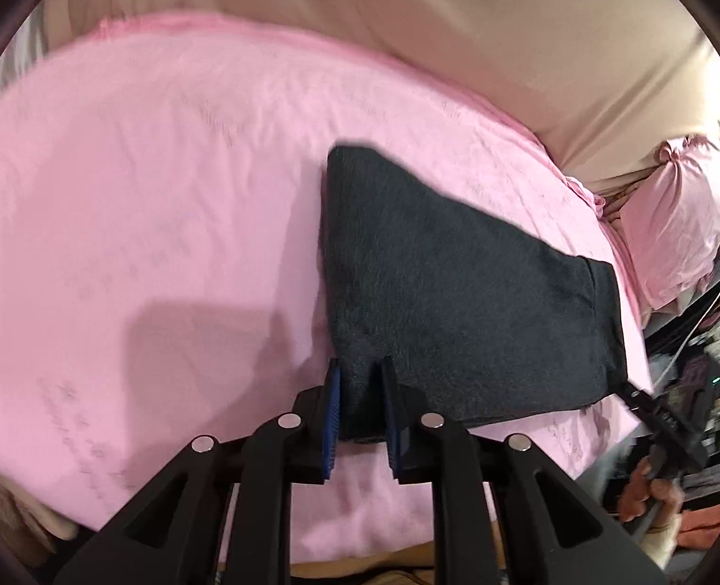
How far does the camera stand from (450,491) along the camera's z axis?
5.0cm

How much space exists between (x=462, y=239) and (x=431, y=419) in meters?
0.158

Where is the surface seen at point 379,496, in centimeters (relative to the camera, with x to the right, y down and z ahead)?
(1.0, 10.7, 12.3)

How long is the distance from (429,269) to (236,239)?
120mm

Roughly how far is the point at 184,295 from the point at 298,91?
0.285 metres

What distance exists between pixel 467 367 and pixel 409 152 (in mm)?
249

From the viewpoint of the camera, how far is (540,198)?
0.421m

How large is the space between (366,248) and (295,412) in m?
0.103

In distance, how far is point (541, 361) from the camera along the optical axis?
0.583 ft

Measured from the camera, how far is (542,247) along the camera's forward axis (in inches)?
9.74

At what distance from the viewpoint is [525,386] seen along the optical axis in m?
0.159

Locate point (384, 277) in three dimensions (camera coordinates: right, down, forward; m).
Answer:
(0.013, -0.008, 0.156)

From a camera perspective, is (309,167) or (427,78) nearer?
(309,167)

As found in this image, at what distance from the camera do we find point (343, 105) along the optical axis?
299mm

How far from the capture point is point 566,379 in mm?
180

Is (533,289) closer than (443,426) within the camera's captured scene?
No

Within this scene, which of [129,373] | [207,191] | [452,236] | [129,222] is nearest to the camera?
[129,373]

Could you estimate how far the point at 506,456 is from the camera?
0.060 meters

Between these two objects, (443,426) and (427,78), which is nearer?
(443,426)

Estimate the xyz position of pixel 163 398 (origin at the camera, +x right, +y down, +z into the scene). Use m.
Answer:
(-0.093, 0.050, 0.107)

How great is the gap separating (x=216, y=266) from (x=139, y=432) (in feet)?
0.332

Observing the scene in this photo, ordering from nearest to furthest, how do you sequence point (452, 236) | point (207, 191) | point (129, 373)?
1. point (129, 373)
2. point (207, 191)
3. point (452, 236)

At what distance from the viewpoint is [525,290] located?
0.208m
